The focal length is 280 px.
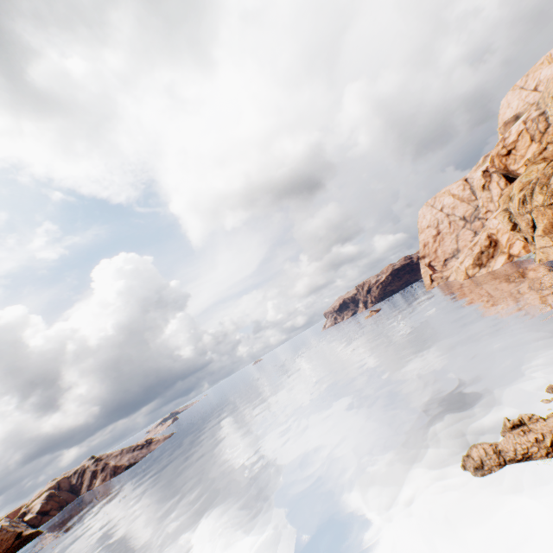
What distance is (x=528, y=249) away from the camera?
196ft

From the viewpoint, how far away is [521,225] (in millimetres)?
53969

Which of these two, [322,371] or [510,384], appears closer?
[510,384]

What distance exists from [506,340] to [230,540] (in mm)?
32539

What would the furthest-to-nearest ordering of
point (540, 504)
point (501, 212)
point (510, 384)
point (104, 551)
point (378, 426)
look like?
point (501, 212)
point (104, 551)
point (378, 426)
point (510, 384)
point (540, 504)

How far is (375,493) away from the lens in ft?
61.7

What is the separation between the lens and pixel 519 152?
209ft

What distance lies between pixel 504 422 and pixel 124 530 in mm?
51268

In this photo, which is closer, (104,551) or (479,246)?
(104,551)

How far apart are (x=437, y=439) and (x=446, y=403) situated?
189 inches

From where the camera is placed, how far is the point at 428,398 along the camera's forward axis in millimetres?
26734

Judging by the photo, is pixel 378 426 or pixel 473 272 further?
pixel 473 272

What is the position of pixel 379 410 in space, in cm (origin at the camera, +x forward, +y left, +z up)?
(3019, -1127, -1467)

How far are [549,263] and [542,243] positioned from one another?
5261 mm

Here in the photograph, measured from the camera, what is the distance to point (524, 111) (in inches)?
2992

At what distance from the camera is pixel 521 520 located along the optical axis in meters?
12.3

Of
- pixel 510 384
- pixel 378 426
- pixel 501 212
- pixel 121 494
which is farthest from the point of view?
pixel 121 494

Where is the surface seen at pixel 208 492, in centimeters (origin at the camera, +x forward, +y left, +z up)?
(3591, 881, -2811)

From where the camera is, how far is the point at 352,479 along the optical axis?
2161cm

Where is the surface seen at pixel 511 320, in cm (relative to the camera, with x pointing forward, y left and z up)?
(3278, -2781, -528)

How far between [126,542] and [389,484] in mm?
38059

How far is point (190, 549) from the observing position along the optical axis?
25.6 meters

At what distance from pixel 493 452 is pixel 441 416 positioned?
733 centimetres
